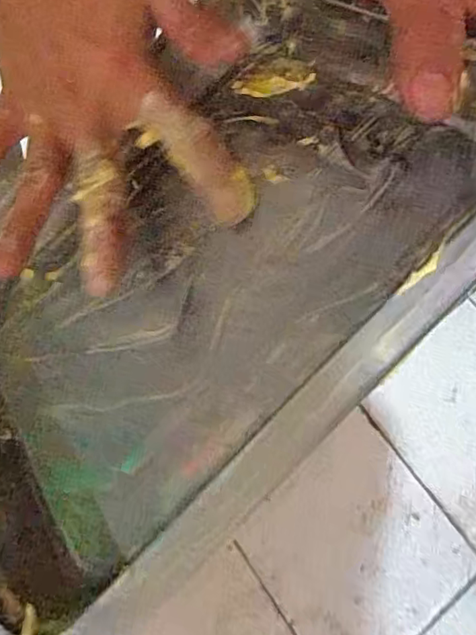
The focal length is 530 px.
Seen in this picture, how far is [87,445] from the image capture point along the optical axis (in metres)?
0.22

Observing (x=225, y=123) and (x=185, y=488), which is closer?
(x=185, y=488)

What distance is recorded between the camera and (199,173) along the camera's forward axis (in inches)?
9.14

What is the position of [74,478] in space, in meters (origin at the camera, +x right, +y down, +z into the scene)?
(-0.064, 0.058, 0.217)

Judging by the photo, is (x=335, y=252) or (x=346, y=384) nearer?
(x=346, y=384)

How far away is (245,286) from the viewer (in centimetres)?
22.2

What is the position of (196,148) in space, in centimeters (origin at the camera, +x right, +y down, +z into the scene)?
(-1.8, -7.7, 23.0)

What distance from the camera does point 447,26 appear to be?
0.580 feet

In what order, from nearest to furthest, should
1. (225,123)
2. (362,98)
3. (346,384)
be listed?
(346,384), (362,98), (225,123)

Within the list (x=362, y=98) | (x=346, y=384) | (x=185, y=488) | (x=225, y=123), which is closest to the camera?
(x=346, y=384)

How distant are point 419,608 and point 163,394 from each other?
871mm

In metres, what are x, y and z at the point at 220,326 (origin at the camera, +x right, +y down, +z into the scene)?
(-0.008, 0.001, 0.220)

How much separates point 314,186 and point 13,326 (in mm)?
158

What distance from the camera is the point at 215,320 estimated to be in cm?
22.1

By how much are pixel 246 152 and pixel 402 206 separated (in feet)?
0.25

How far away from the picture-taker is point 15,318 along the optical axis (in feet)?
0.85

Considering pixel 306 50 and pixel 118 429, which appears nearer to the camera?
pixel 118 429

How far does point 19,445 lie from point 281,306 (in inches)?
4.79

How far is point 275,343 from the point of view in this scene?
0.21 m

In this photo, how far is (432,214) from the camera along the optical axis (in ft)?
0.65

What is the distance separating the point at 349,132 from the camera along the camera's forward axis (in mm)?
223

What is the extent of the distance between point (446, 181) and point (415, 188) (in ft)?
0.04

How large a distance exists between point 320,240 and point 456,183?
0.05 metres
